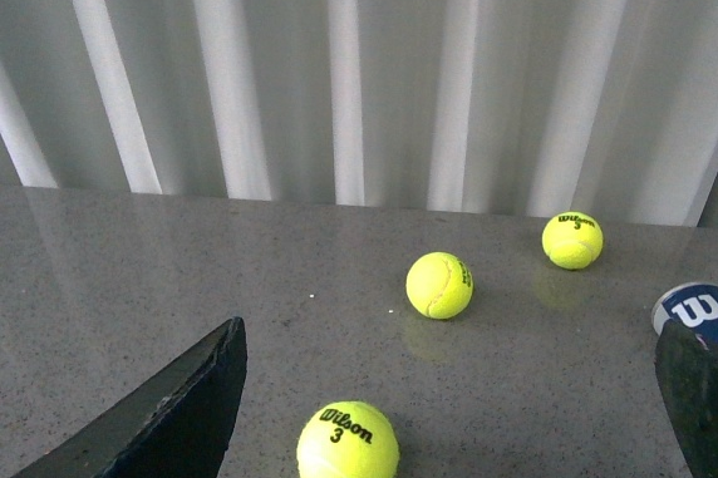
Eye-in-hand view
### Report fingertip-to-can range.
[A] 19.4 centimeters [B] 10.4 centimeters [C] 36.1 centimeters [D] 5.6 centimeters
C

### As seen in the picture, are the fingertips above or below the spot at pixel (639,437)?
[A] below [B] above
B

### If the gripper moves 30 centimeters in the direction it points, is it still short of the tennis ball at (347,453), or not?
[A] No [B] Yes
A

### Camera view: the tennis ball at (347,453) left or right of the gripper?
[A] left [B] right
A

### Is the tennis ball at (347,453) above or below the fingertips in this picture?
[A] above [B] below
B

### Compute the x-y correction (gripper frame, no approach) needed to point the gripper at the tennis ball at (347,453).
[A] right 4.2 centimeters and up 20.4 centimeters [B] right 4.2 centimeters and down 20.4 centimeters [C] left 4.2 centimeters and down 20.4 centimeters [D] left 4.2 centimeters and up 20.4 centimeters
C

